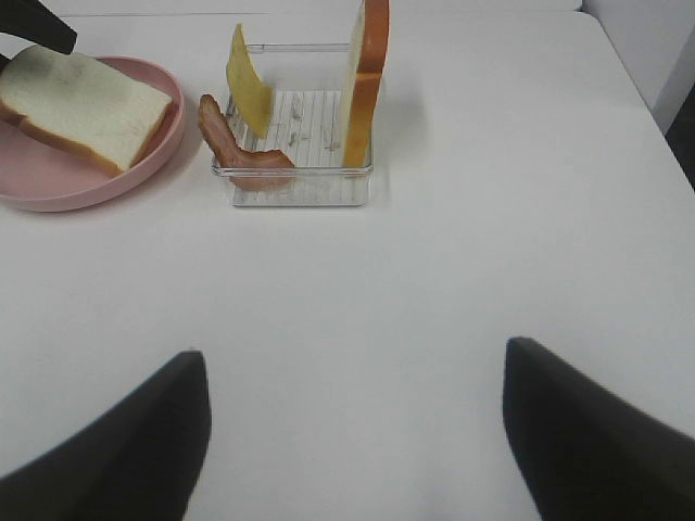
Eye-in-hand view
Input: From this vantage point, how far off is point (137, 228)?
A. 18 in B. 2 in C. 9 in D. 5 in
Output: A
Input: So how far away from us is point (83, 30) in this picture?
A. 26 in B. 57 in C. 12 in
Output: A
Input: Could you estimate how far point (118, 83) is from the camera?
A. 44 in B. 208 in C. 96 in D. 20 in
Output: D
